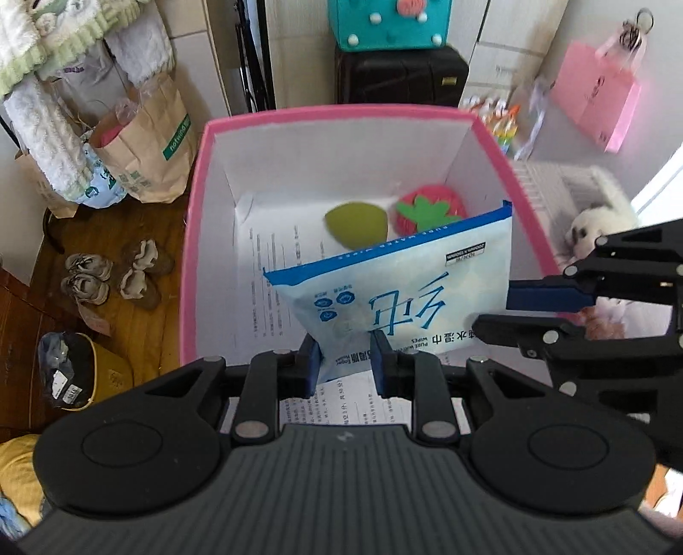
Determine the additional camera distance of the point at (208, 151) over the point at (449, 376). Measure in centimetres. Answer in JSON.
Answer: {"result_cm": 9.9}
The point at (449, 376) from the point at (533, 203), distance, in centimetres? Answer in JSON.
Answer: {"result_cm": 31.5}
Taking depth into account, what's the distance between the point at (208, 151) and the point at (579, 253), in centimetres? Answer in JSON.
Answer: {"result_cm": 34.2}
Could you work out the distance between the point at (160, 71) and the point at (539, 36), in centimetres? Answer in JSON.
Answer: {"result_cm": 131.4}
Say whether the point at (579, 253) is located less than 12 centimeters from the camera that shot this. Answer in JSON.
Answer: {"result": false}
